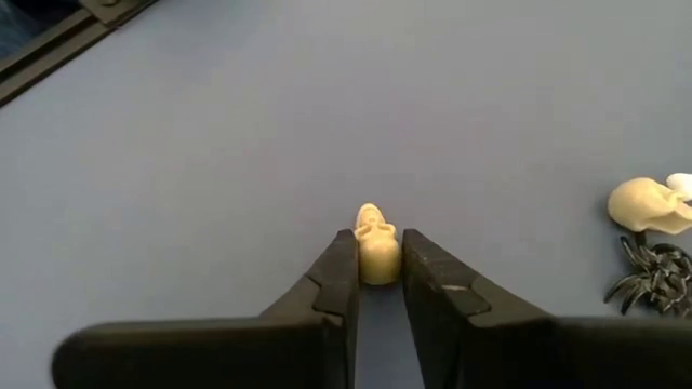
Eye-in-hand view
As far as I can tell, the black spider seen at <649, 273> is 104 millimetres from the camera.
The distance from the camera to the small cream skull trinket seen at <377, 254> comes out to 98 millimetres.
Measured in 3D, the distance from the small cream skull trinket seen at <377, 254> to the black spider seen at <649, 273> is 82 millimetres.
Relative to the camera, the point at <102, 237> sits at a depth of 116 millimetres.
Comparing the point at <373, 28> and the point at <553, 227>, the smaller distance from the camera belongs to the point at <553, 227>.
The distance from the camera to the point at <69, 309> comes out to 108 millimetres.
